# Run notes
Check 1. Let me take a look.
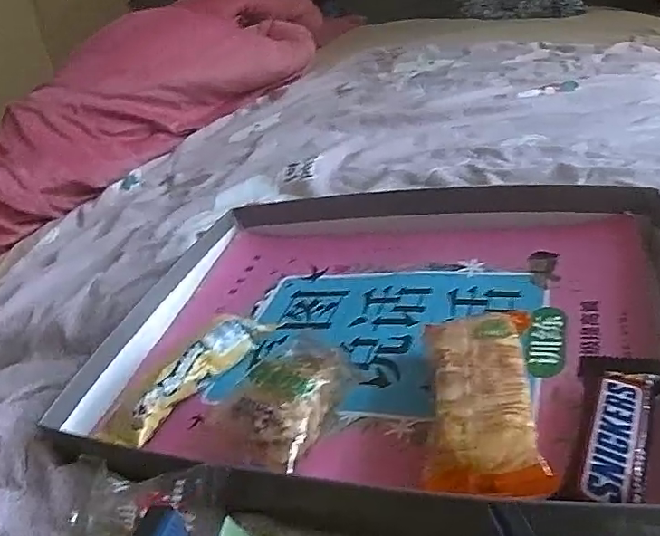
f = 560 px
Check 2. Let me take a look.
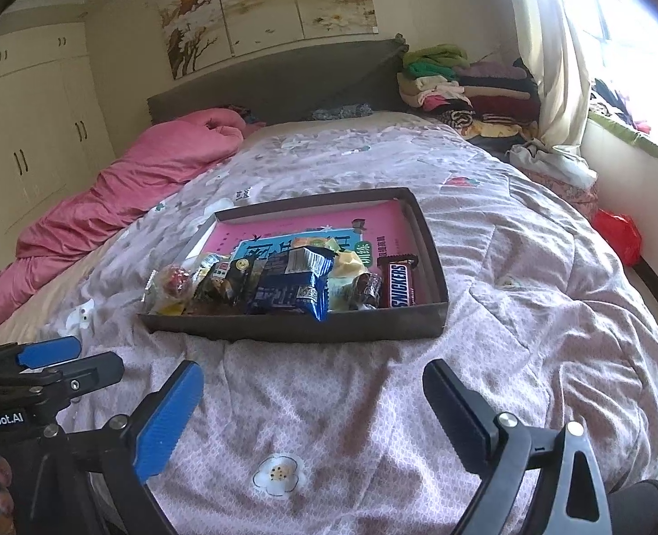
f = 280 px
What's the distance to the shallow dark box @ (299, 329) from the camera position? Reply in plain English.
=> I'd estimate 21.8 cm.
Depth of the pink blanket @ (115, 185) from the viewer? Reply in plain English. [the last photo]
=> Approximately 59.6 cm.
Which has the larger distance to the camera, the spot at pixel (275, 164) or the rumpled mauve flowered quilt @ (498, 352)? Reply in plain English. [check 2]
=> It's the spot at pixel (275, 164).
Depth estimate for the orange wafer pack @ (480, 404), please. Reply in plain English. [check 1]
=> Looks like 19.3 cm.
